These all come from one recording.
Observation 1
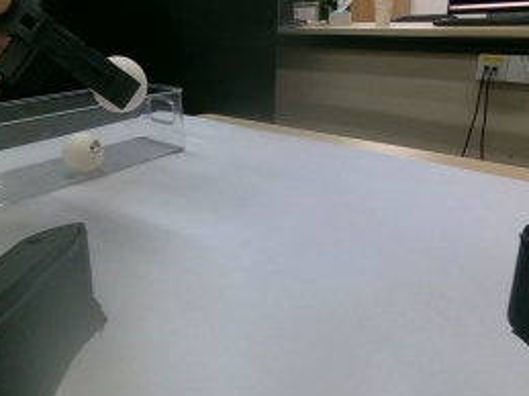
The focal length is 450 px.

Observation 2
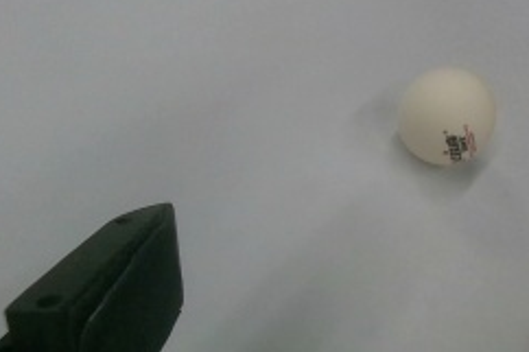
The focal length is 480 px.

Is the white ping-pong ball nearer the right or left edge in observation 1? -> left
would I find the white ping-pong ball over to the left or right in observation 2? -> right
